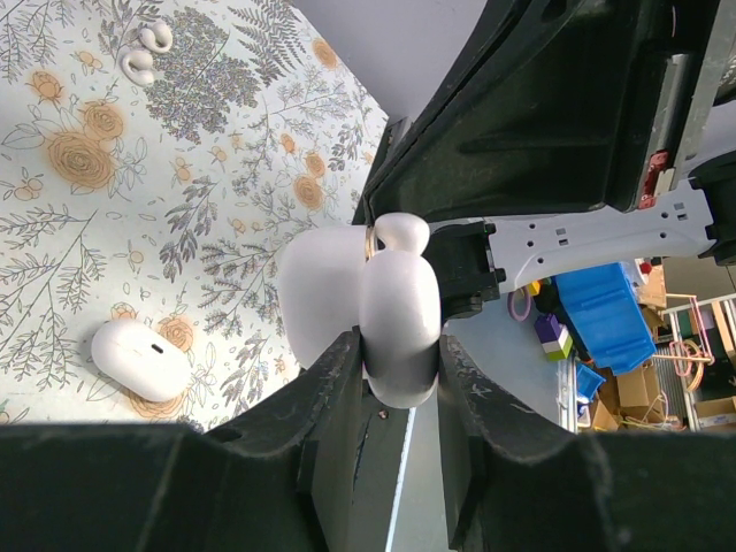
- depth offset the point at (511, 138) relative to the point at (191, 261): -252 millimetres.
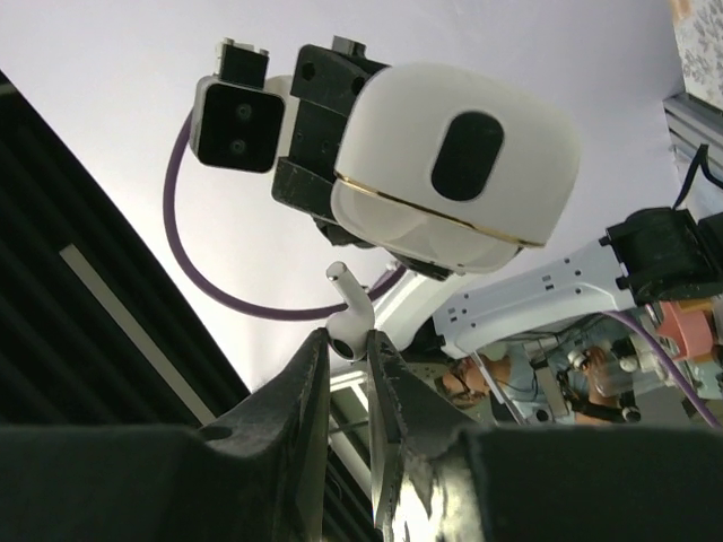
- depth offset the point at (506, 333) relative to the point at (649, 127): -181 millimetres.
